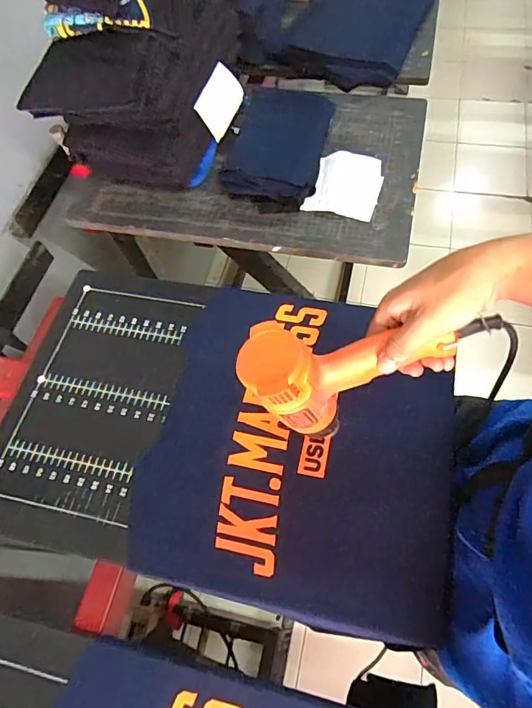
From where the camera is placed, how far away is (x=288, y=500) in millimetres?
552

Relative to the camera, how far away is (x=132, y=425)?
2.029ft

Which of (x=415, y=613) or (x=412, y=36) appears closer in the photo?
(x=415, y=613)

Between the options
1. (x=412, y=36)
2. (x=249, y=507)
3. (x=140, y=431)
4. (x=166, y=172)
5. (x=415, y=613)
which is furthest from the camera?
(x=412, y=36)

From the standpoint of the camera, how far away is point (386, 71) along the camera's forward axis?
905 millimetres

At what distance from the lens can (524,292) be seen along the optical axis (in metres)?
0.357

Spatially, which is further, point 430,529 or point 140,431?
point 140,431

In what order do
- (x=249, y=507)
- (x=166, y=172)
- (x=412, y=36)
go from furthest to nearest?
1. (x=412, y=36)
2. (x=166, y=172)
3. (x=249, y=507)

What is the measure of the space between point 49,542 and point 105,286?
381mm

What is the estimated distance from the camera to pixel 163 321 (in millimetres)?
691

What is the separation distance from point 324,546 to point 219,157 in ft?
2.304

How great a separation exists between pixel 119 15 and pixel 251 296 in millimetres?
425

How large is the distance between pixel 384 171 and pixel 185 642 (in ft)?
3.473

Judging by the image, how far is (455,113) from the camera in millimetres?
2078

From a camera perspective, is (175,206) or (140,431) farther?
(175,206)

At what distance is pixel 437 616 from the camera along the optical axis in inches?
18.73

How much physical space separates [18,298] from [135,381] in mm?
262

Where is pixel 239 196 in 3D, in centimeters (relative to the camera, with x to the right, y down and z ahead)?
(-4.6, -27.6, 78.4)

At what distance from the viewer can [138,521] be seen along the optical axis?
1.843 ft

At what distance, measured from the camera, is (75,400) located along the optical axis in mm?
651

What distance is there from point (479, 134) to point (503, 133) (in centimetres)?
10.7

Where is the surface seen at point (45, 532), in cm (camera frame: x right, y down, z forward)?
(-26.9, 21.9, 56.9)

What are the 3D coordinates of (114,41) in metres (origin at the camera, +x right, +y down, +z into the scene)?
(-0.208, -0.431, 0.621)
